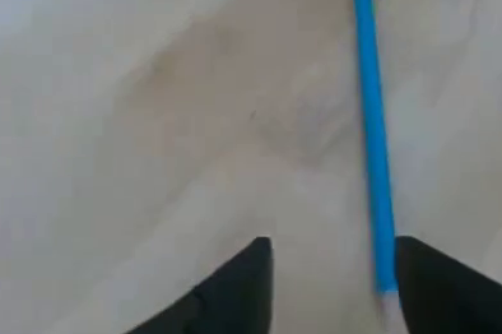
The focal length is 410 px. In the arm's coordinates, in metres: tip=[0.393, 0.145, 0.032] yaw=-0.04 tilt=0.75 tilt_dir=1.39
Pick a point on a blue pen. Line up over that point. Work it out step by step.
Blue pen: pixel (382, 237)
Spot straight below the gripper: (317, 280)
Gap right in the picture ≈ 0.024 m
Gap up in the picture ≈ 0.015 m
Picture right, in the arm's axes = (cos(yaw), sin(yaw)) = (cos(-0.04), sin(-0.04)) = (0.999, -0.040)
Picture up, in the arm's axes = (-sin(yaw), cos(yaw)) = (0.040, 0.999)
Move = gap right · picture right + gap up · picture up = 0.024 · (0.999, -0.040) + 0.015 · (0.040, 0.999) = (0.025, 0.014) m
Target = tip + move = (0.393, 0.145) + (0.025, 0.014) = (0.418, 0.159) m
Length of the move = √(0.025² + 0.014²) = 0.029 m
Lined up to begin with (within 0.02 m)? 0.029 ≥ 0.02, so no
